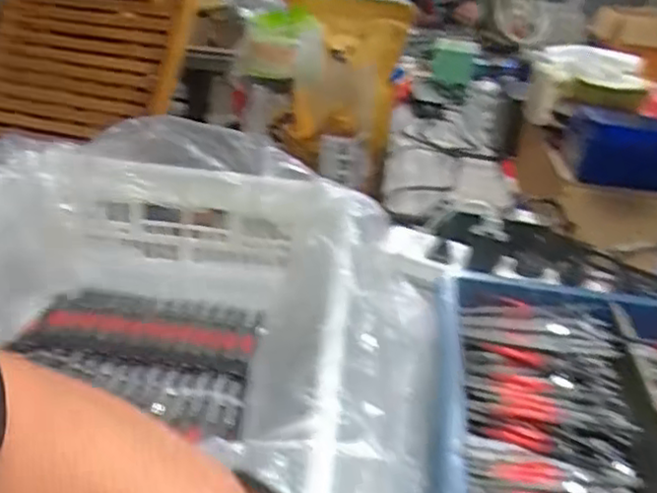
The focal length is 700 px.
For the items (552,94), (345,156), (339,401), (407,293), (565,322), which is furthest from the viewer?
(345,156)

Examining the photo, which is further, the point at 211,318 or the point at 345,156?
the point at 345,156

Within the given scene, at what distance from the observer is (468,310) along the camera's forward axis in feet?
1.865

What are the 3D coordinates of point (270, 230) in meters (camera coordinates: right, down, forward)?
(-0.060, -0.017, 0.720)

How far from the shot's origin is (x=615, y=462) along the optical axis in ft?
1.503

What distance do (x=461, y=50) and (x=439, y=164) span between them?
48.4 cm

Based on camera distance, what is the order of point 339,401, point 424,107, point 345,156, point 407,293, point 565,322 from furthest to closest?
1. point 424,107
2. point 345,156
3. point 407,293
4. point 565,322
5. point 339,401

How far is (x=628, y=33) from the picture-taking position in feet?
5.964

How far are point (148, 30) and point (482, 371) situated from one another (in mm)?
1274

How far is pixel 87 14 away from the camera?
1.532 meters

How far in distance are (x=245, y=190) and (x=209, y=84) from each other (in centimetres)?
105.0

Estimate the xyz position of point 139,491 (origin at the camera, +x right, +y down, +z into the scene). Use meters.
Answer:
(-0.053, 0.068, 0.194)

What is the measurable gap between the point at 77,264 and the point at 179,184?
5.87 inches

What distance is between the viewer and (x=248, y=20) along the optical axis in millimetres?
1215

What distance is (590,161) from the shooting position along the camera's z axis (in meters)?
0.765

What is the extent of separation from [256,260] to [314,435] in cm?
40.4

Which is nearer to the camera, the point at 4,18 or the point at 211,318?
the point at 211,318

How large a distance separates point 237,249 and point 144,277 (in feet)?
0.363

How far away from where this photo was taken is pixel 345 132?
1.137 m

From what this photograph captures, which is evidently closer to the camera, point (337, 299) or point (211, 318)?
point (337, 299)

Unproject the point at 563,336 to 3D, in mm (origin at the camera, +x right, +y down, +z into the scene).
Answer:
(176, 67, 531)

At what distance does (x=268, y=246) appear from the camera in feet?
2.406

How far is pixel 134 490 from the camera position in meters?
0.194
